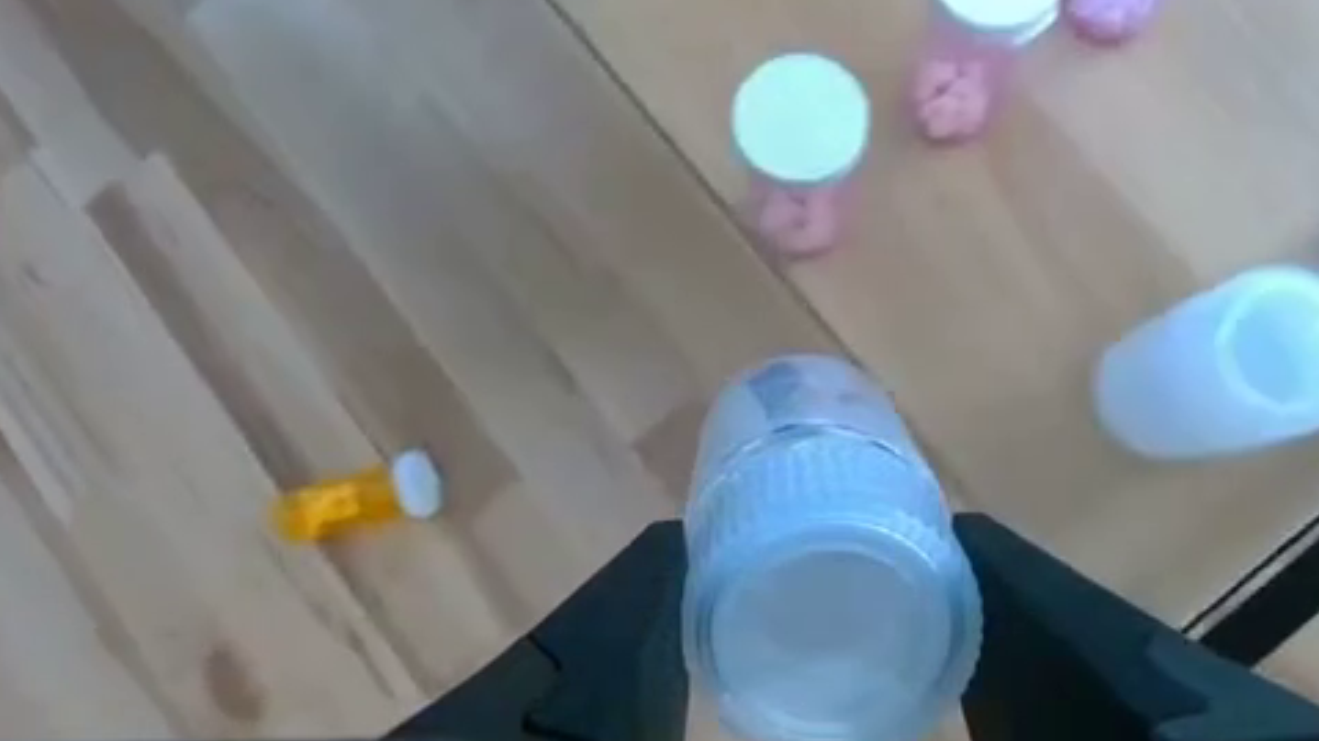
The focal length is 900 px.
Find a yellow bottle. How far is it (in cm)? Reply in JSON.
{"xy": [392, 494], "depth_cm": 37.2}
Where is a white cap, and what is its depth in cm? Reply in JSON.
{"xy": [802, 108], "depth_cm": 17.3}
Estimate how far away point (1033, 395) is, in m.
0.224
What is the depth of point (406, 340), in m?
0.389
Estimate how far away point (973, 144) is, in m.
0.233
